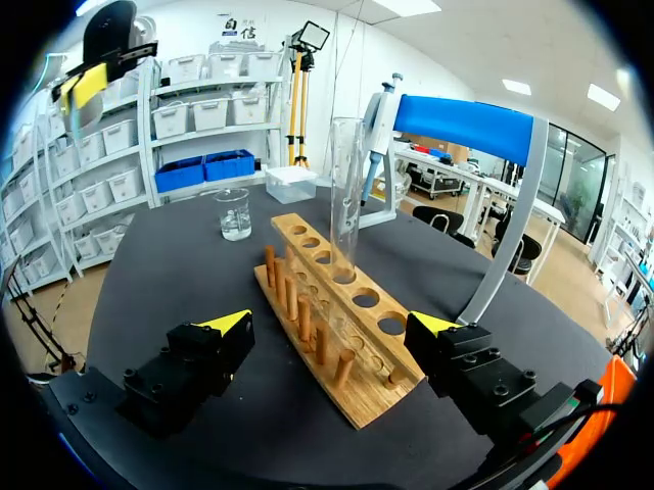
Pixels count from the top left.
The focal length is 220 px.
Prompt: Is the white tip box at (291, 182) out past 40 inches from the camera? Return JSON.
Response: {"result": false}

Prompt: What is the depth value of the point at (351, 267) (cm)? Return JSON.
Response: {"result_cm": 17.7}

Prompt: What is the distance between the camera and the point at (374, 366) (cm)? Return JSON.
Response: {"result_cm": 17.4}

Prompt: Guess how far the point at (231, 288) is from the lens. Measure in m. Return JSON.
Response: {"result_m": 0.270}

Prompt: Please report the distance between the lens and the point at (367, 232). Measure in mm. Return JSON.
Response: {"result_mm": 428}

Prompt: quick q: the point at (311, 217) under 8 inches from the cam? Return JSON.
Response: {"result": false}

